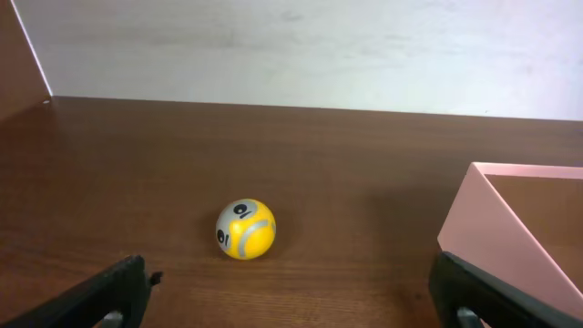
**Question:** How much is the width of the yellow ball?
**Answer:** About 5.7 cm.

